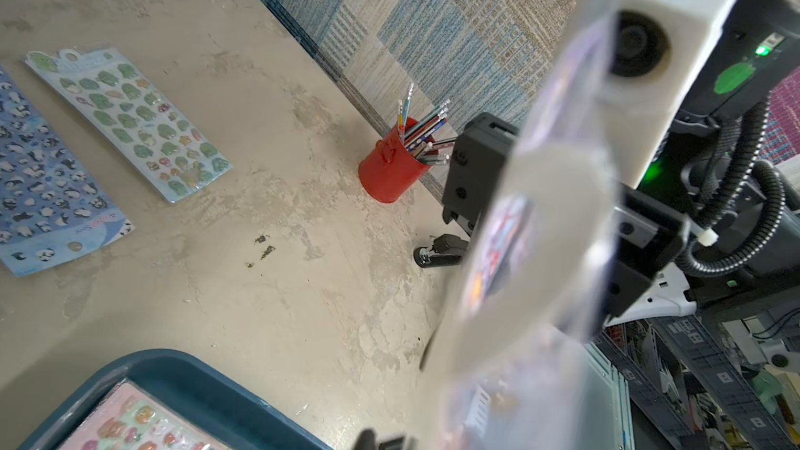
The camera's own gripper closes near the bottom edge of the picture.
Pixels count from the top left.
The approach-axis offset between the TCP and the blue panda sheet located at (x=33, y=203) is 24 cm.
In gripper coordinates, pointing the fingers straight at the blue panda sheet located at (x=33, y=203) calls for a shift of 35 cm left and 3 cm down.
